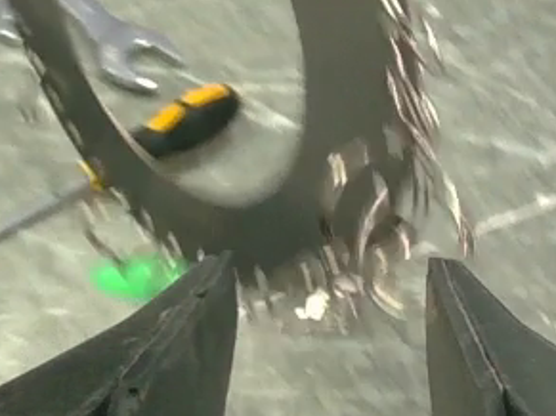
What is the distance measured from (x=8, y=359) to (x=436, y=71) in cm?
34.8

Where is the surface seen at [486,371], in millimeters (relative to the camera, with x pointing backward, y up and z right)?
(-88, -18, 23)

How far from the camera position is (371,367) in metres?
0.450

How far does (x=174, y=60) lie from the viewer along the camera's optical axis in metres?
0.528

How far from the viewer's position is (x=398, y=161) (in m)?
0.149

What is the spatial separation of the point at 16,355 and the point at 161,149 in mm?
132

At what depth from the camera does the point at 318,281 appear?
17.9cm

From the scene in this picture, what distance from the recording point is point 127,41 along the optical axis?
52.2cm

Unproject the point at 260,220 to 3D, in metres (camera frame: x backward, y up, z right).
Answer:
(-0.184, -0.003, -0.003)

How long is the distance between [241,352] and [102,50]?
0.205m

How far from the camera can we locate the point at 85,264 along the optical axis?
0.440 metres

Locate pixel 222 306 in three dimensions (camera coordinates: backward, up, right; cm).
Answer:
(-13.8, -1.6, -0.9)

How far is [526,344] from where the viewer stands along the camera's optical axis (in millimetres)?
97

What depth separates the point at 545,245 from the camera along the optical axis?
528mm

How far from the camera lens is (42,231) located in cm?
44.5
